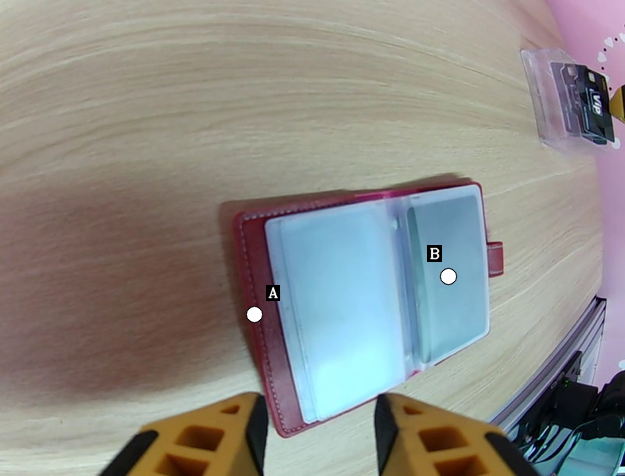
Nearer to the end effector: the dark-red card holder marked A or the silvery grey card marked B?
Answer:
Nearer: the dark-red card holder
